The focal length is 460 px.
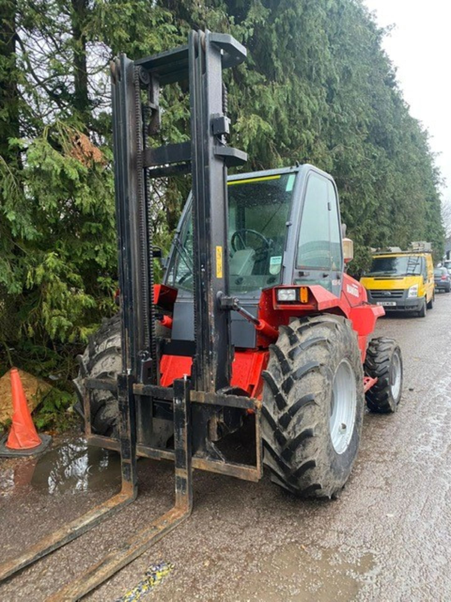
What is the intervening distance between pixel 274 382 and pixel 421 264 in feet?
49.3

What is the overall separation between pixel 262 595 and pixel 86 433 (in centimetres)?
176

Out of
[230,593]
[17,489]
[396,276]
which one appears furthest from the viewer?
[396,276]

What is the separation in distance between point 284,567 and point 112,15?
5.90 metres

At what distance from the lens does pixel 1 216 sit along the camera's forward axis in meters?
5.15

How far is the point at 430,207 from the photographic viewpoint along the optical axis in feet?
102

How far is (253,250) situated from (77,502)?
8.18 ft

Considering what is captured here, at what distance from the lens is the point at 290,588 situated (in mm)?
2533

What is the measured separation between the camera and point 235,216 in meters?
4.24

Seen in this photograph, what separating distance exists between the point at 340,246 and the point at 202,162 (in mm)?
2250

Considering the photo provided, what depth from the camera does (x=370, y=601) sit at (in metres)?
2.44

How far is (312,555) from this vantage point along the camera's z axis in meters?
2.82

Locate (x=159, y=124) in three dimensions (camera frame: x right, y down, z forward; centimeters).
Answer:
(-48, -130, 338)

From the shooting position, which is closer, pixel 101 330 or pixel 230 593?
pixel 230 593

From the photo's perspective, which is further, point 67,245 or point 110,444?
point 67,245

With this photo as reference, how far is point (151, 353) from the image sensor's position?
3420 millimetres

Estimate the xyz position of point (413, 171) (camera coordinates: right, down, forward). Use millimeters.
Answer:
(7736, -5305, 18906)

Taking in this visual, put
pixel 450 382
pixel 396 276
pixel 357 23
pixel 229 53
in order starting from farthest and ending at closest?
pixel 396 276 → pixel 357 23 → pixel 450 382 → pixel 229 53

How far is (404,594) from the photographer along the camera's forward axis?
2496 millimetres

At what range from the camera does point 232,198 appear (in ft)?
14.2

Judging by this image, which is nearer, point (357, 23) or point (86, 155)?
point (86, 155)

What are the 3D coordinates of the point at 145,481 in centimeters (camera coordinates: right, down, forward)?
(-66, 149, 381)

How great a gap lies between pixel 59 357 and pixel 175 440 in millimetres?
3652
